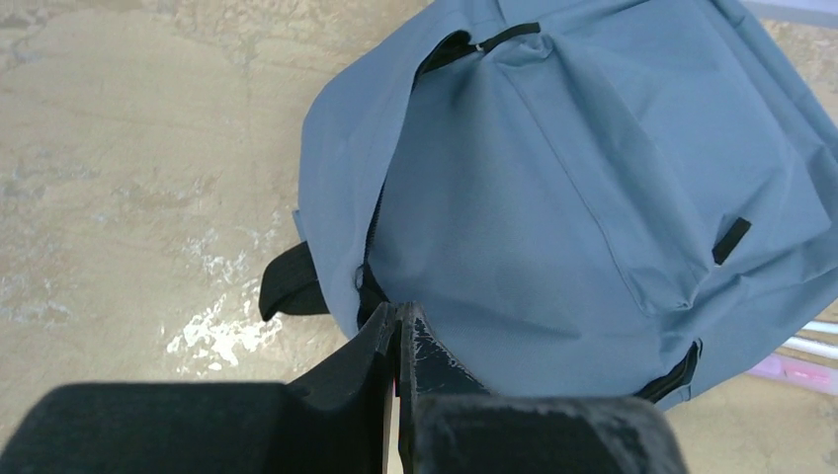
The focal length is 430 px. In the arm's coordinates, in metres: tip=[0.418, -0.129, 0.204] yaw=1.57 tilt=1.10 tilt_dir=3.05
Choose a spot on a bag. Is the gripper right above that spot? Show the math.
Bag: pixel (553, 197)
Where the gripper would land: (371, 334)
Offset right in the image ≈ 0.114 m
Offset up in the image ≈ 0.087 m
Image right, in the arm's axes = (cos(yaw), sin(yaw)) = (cos(1.57), sin(1.57)) = (0.001, 1.000)
Image up, in the arm's axes = (-sin(yaw), cos(yaw)) = (-1.000, 0.001)
Move = offset right × image right + offset up × image up = 0.114 × (0.001, 1.000) + 0.087 × (-1.000, 0.001) = (-0.087, 0.114) m
Goal = tip + move = (0.418, -0.129) + (-0.087, 0.114) = (0.331, -0.015) m
Distance to move = √((-0.087)² + 0.114²) = 0.143 m
Lined up (within 0.02 m)? 0.143 ≥ 0.02, so no
